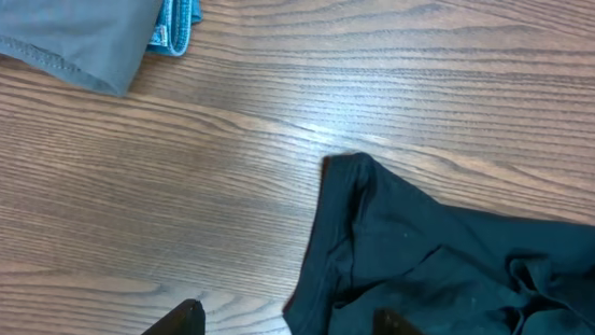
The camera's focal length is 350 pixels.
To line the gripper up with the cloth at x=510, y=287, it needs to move 21.0 cm to the right.
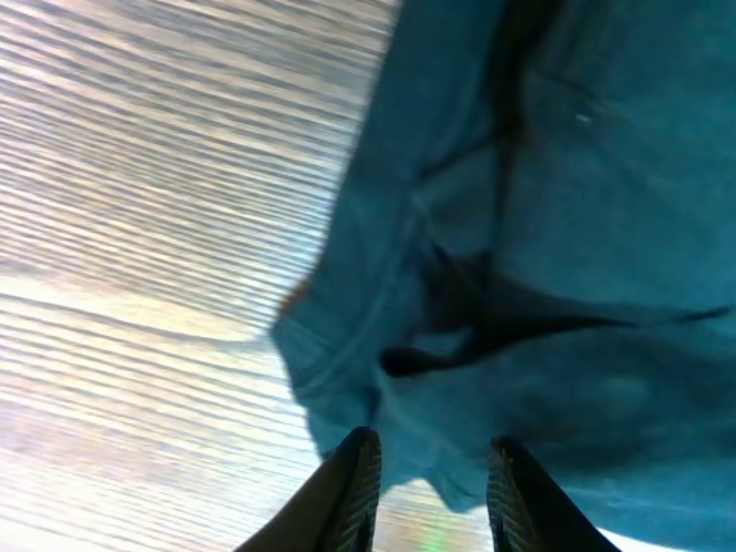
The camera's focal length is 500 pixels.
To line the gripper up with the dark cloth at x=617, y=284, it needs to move 4.1 cm to the right.
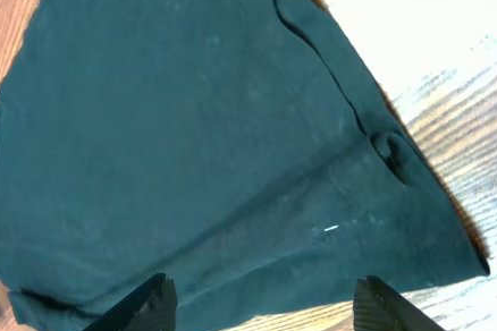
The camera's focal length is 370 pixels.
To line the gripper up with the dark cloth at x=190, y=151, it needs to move 4.9 cm to the left.
